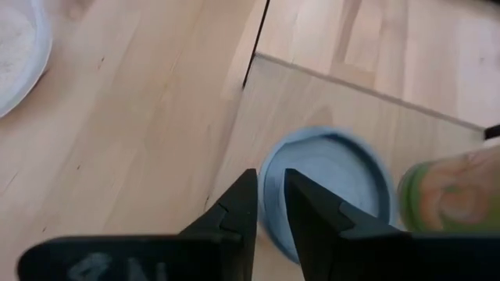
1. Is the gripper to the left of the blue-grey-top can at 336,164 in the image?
yes
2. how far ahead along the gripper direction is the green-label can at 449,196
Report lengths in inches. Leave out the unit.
1.0
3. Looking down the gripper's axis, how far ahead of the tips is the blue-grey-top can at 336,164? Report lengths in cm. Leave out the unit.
1.1
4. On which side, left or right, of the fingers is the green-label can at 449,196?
right
